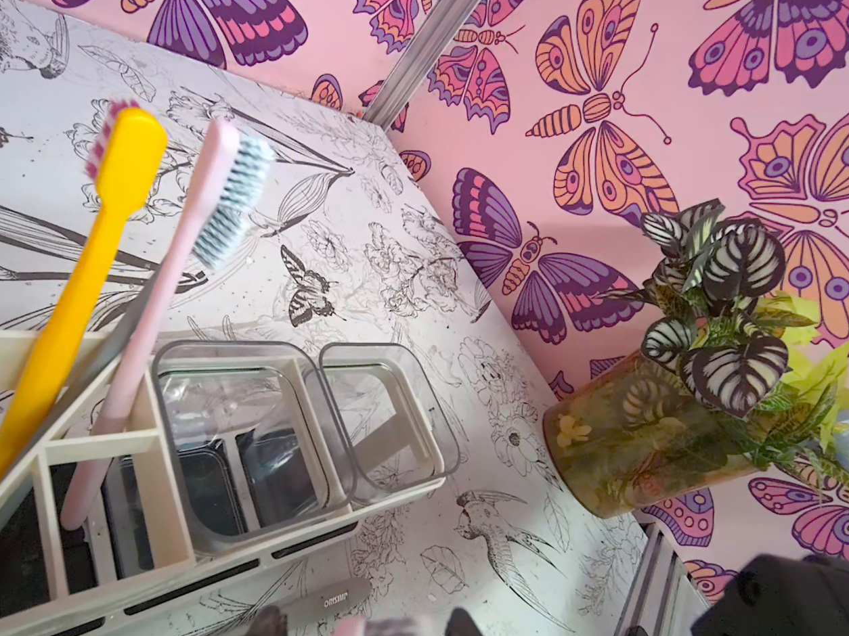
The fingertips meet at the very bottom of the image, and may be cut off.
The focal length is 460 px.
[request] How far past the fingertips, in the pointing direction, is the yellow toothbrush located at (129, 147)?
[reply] 6 cm or so.
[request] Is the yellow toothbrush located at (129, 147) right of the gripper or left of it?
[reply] Left, that's it.
